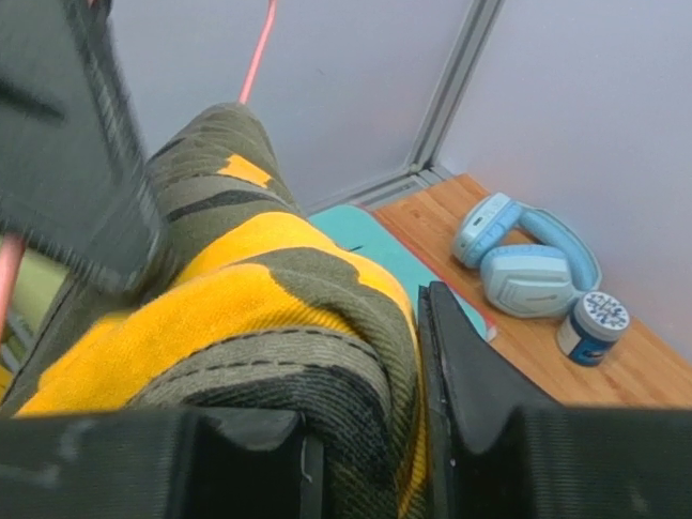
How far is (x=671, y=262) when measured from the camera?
2.851 feet

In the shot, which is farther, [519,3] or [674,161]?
[519,3]

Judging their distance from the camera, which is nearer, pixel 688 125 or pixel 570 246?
pixel 688 125

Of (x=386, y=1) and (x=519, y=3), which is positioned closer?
(x=386, y=1)

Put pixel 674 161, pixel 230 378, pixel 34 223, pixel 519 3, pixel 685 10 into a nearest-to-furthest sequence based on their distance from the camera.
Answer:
pixel 230 378, pixel 34 223, pixel 685 10, pixel 674 161, pixel 519 3

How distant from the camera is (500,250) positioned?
0.834m

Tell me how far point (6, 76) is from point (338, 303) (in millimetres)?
76

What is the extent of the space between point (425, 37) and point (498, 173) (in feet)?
0.800

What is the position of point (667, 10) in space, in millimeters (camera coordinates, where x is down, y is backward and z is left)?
(-289, -758, -375)

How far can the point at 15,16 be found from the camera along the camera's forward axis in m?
0.136

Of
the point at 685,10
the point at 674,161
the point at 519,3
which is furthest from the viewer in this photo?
the point at 519,3

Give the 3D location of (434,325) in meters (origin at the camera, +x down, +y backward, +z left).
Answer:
(0.010, -0.110, -0.014)

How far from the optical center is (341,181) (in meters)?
0.991

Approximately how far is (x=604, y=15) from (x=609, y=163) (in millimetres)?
189

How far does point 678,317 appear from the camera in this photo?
890 mm

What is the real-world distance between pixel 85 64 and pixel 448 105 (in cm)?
92.8

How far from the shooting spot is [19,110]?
5.13 inches

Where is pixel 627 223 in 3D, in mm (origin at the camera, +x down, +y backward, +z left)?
(-49, -894, -375)

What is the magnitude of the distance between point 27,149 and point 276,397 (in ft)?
0.247

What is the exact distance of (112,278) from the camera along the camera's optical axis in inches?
4.85

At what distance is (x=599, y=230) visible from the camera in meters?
0.927

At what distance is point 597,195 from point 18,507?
37.46 inches

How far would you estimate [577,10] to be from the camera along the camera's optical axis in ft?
2.742
